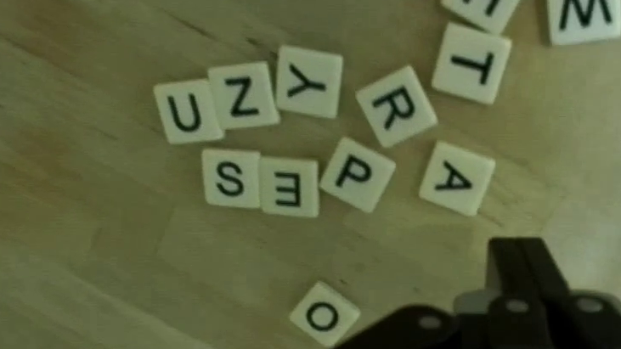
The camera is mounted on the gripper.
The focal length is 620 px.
Prompt: The spot at pixel <540, 70> — depth in m?
Response: 0.173

Prompt: Say the depth of the spot at pixel <271, 312>. Answer in m.
Response: 0.223

Prompt: Estimate the camera's range to the spot at pixel <62, 127>. Answer in m.
Response: 0.221

Prompt: Is the spot at pixel <276, 134> farther from the camera than the spot at pixel <570, 312>, or is it the other way around?
Response: spot at pixel <276, 134>

Prompt: Length of the straight line joining the spot at pixel <271, 312> and the spot at pixel <62, 127> in m?
Response: 0.093

Prompt: How far is the spot at pixel <563, 127> from where the picture was taken in m?
Response: 0.176

Prompt: Guess how far the spot at pixel <85, 248> is from the lens. Answer in m.
Response: 0.234

Prompt: Quick check: how far is the spot at pixel <570, 312> from the spot at pixel <85, 248> in m?
Response: 0.175

